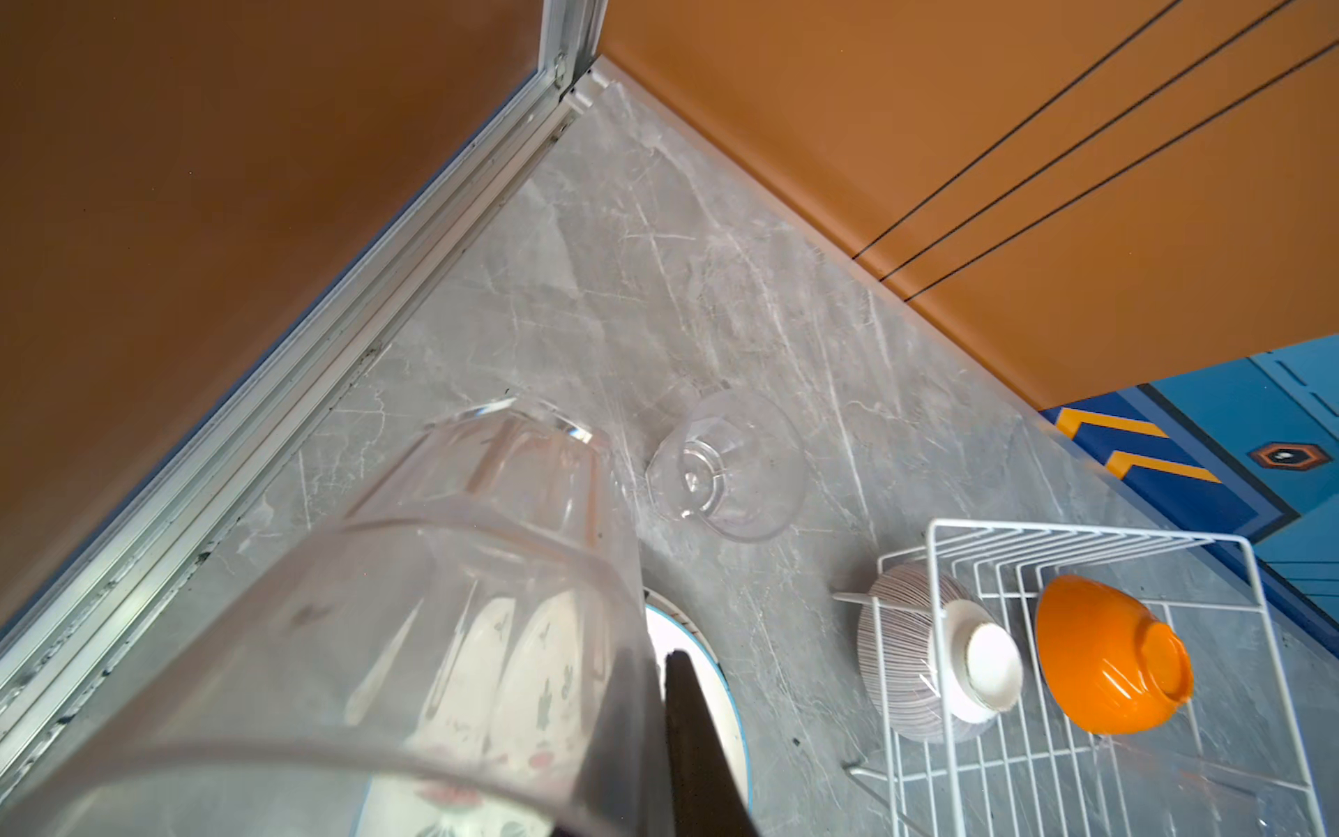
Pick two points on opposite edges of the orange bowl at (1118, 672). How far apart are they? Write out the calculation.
Actual size ≈ 9.7 cm
Edge pixels: (1057, 703), (1149, 611)
Apparent size = √((1149 − 1057)² + (703 − 611)²) = 130 px
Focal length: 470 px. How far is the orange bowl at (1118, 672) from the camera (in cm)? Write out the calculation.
Depth = focal length × actual size ÷ apparent size = 470 × 9.7 ÷ 130 = 35.1 cm
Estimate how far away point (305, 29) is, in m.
0.209
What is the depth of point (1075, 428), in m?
0.528
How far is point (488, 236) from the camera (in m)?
0.349
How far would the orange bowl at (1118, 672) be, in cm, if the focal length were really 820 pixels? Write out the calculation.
Depth = focal length × actual size ÷ apparent size = 820 × 9.7 ÷ 130 = 61.2 cm
